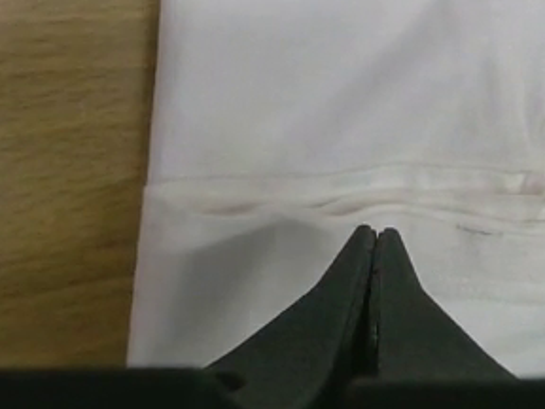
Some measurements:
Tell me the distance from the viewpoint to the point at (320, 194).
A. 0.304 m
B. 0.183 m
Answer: B.
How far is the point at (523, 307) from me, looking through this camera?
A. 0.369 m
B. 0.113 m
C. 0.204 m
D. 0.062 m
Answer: C.
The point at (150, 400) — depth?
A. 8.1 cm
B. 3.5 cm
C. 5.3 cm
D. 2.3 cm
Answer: B.
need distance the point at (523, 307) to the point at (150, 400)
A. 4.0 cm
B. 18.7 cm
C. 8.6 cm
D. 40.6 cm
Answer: B.
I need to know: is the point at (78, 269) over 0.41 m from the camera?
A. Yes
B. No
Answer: B.
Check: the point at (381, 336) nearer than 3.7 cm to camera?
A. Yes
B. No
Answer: B.
